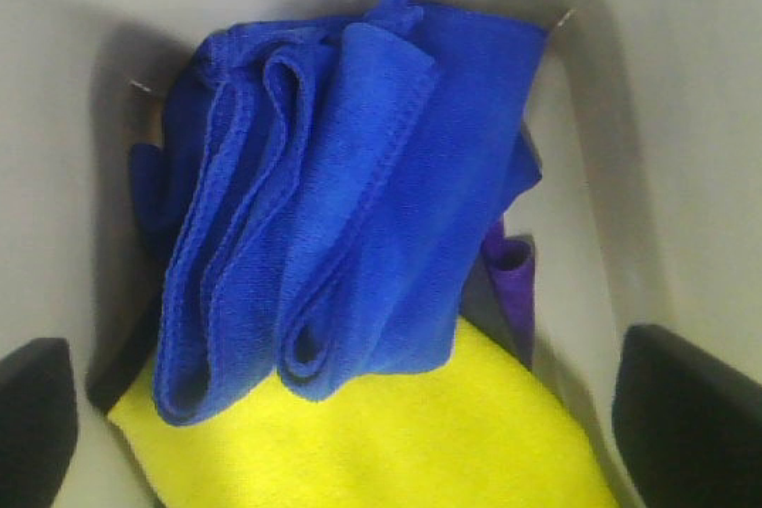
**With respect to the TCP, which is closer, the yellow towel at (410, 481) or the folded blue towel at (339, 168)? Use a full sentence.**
Considering the yellow towel at (410, 481) and the folded blue towel at (339, 168), the one nearest the gripper tips turns out to be the folded blue towel.

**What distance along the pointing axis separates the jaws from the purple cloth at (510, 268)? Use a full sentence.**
The axial distance from the jaws to the purple cloth at (510, 268) is 21.1 centimetres.

